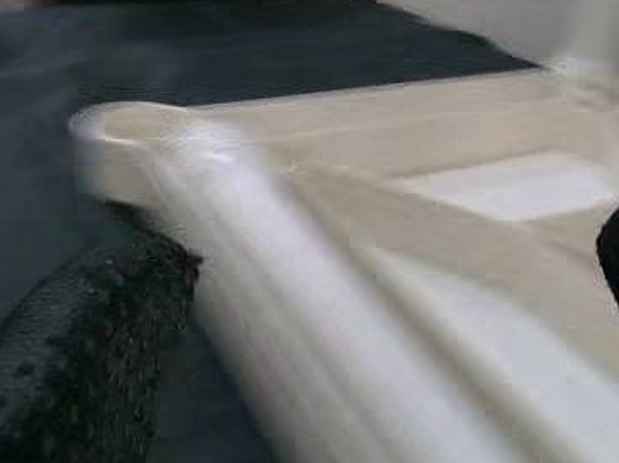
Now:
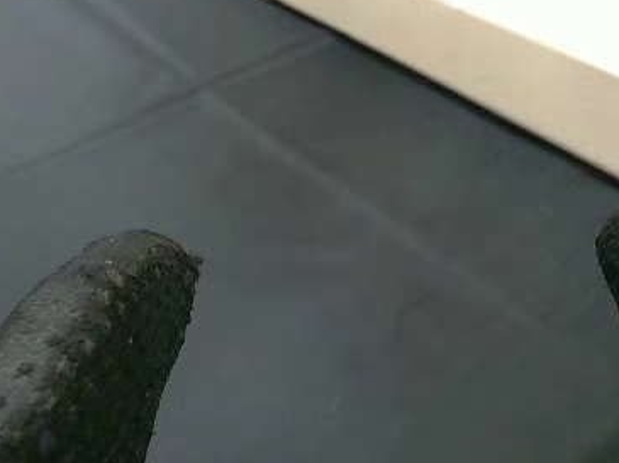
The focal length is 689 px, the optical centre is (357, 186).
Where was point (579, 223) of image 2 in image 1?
out of view
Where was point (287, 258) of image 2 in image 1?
out of view
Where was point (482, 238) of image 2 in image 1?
out of view
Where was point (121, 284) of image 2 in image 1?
on the gripper
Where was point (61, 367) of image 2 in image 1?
on the gripper
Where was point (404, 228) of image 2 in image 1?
out of view
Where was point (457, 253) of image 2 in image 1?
out of view
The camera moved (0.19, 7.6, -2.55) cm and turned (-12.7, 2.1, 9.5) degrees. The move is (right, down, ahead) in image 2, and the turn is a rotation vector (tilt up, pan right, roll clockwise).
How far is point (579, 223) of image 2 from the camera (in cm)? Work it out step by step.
In image 1: out of view, so can't triangulate
Estimated depth ≈ 19.7 cm
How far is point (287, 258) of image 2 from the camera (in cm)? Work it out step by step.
In image 1: out of view, so can't triangulate
Estimated depth ≈ 19.3 cm
